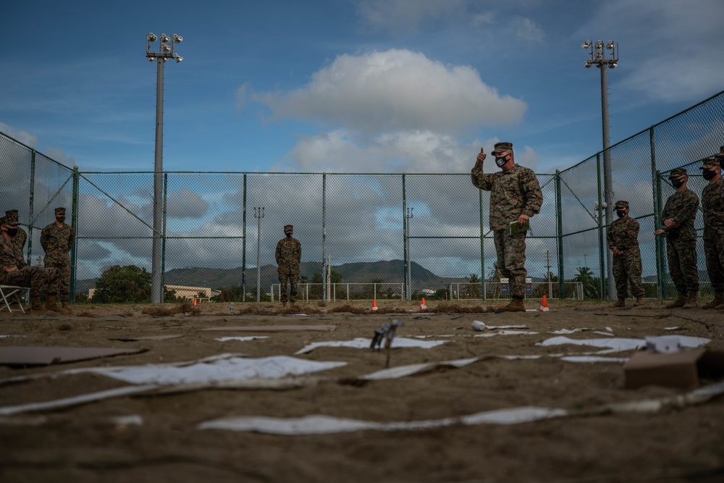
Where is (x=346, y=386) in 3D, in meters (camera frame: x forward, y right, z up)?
(2.65, -0.07, -0.68)

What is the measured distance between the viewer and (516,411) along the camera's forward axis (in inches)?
82.5

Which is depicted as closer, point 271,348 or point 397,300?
point 271,348

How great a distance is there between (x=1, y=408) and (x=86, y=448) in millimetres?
702

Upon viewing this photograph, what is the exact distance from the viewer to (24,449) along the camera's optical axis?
1677mm

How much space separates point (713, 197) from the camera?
7.68 meters

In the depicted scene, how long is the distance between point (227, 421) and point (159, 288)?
1343cm

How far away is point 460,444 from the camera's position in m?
1.80

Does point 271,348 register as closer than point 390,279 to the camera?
Yes

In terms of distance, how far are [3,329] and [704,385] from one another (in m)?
6.19

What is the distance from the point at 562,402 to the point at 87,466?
1.72 meters

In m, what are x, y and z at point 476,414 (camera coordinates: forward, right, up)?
(2.11, 0.42, -0.64)

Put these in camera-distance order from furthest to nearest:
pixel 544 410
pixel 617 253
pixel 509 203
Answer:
pixel 617 253 → pixel 509 203 → pixel 544 410

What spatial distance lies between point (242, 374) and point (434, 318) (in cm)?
469

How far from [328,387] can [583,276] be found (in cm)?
1354

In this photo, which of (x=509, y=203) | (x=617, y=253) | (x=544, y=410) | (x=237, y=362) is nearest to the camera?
(x=544, y=410)

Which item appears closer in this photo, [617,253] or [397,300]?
[617,253]

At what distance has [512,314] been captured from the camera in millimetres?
7301

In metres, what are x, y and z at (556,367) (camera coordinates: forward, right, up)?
(3.11, 1.06, -0.69)

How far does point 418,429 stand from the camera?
195cm

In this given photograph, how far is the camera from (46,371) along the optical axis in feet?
9.48

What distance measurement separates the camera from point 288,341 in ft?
14.3

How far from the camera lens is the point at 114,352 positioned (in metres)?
3.47
